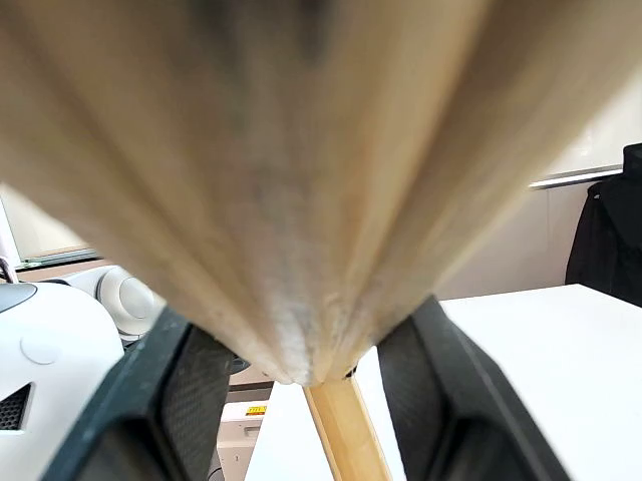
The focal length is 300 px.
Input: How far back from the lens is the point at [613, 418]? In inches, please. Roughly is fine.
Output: 15 inches
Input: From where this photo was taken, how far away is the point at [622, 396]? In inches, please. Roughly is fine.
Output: 16 inches
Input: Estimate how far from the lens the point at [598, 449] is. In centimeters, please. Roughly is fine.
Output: 34 centimeters
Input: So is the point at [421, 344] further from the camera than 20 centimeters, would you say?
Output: no
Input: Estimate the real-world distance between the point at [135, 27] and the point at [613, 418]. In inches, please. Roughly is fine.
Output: 22 inches
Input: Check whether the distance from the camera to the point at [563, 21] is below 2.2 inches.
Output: yes
